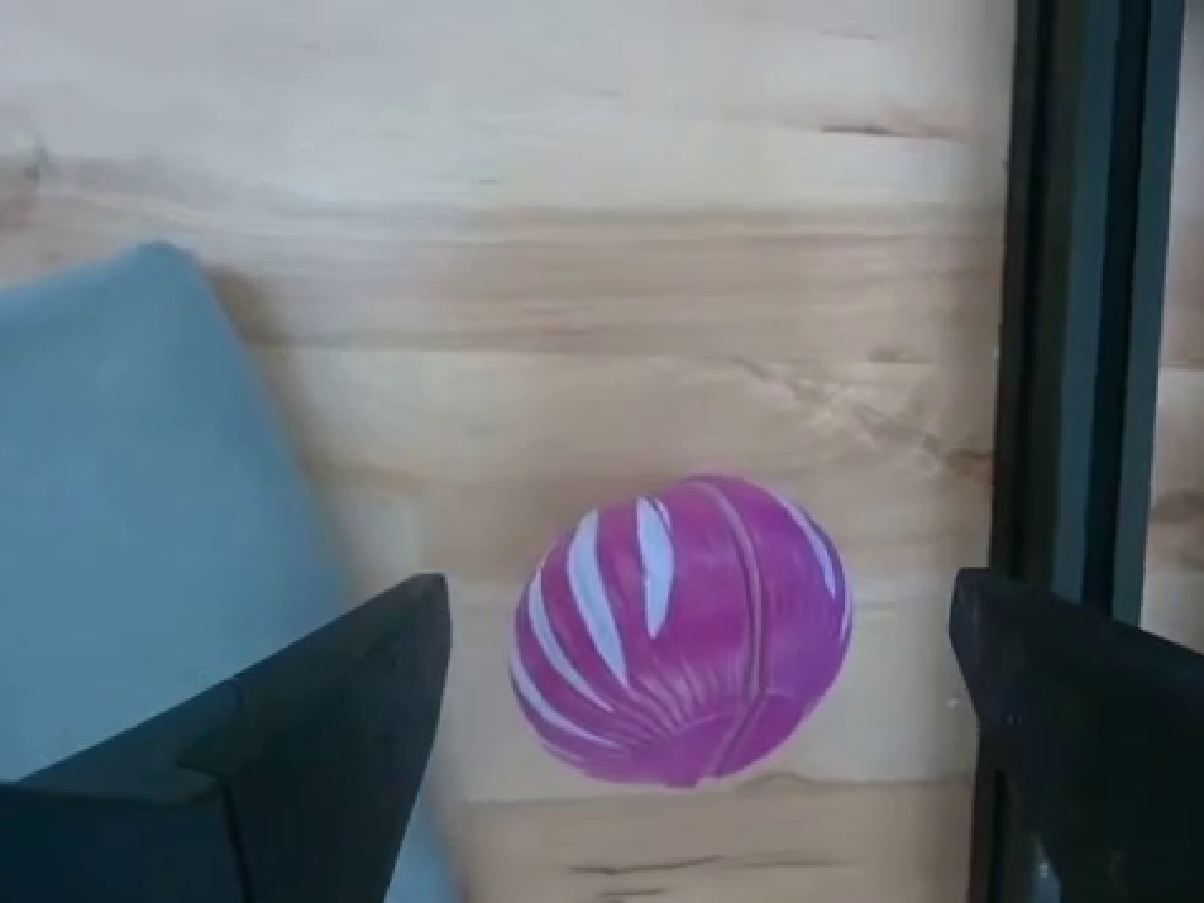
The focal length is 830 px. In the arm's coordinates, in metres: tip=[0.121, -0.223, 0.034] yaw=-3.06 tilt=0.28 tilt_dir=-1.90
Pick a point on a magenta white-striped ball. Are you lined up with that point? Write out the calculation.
Magenta white-striped ball: at (686, 605)
Where the gripper would land: (694, 586)
Gap right in the image ≈ -0.001 m
Gap up in the image ≈ -0.003 m
Image right, in the arm's axes = (cos(yaw), sin(yaw)) = (cos(-3.06), sin(-3.06)) = (-0.997, -0.082)
Image up, in the arm's axes = (-sin(yaw), cos(yaw)) = (0.082, -0.997)
Move = gap right · image right + gap up · image up = -0.001 · (-0.997, -0.082) + (-0.003) · (0.082, -0.997) = (0.001, 0.003) m
Target = tip + move = (0.121, -0.223) + (0.001, 0.003) = (0.122, -0.220) m
Distance to move = √(0.001² + 0.003²) = 0.003 m
Lined up (within 0.02 m)? 0.003 < 0.02, so yes
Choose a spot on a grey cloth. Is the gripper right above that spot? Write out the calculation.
Grey cloth: at (74, 547)
Where the gripper would land: (694, 586)
Gap right in the image ≈ -0.092 m
Gap up in the image ≈ 0.004 m
Image right, in the arm's axes = (cos(yaw), sin(yaw)) = (cos(-3.06), sin(-3.06)) = (-0.997, -0.082)
Image up, in the arm's axes = (-sin(yaw), cos(yaw)) = (0.082, -0.997)
Move = gap right · image right + gap up · image up = -0.092 · (-0.997, -0.082) + 0.004 · (0.082, -0.997) = (0.092, 0.004) m
Target = tip + move = (0.121, -0.223) + (0.092, 0.004) = (0.213, -0.219) m
Distance to move = √(0.092² + 0.004²) = 0.092 m
Lined up (within 0.02 m)? 0.092 ≥ 0.02, so no
